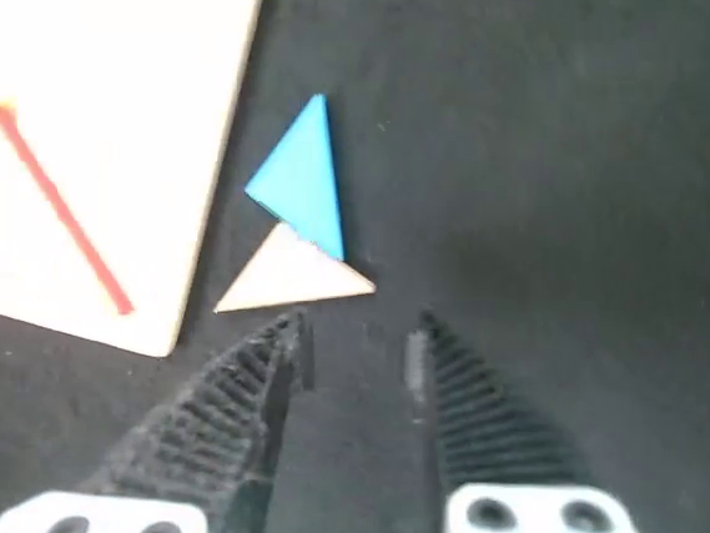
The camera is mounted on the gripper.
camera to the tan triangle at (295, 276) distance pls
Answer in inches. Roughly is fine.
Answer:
Around 7 in.
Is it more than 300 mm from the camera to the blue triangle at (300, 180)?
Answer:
no
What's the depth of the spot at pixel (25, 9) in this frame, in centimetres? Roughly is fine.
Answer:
Estimated at 16 cm.
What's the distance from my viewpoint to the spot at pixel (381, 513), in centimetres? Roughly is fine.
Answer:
Around 20 cm.
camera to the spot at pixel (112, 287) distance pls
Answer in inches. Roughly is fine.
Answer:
7 in.
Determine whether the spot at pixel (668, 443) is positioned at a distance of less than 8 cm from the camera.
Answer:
no
